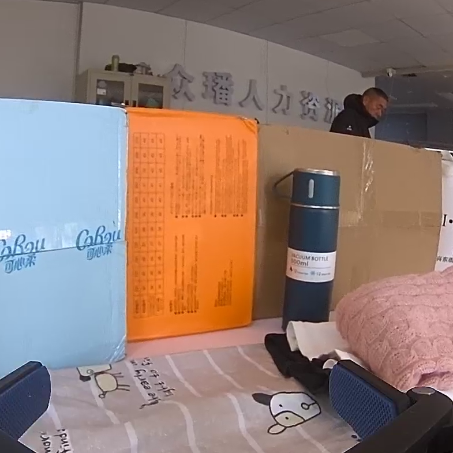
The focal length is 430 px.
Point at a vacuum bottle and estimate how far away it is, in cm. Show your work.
Pixel: (308, 250)
Opposite edges: (287, 249), (336, 251)
Size in the image = √((336 − 287)² + (251 − 249)²) = 49 px
True size ≈ 6.6 cm
Depth = focal length × true size ÷ size in the image = 430 × 6.6 ÷ 49 = 57.9 cm
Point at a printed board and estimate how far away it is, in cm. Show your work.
Pixel: (190, 221)
Opposite edges: (192, 111), (192, 333)
Size in the image = 333 − 111 = 222 px
True size ≈ 28.9 cm
Depth = focal length × true size ÷ size in the image = 430 × 28.9 ÷ 222 = 56.0 cm
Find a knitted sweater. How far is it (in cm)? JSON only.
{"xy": [438, 319], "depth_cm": 36.6}
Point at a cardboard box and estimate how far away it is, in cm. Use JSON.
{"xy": [351, 221], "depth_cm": 65.2}
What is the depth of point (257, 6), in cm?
373.6
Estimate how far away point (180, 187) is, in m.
0.53
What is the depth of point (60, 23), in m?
3.61
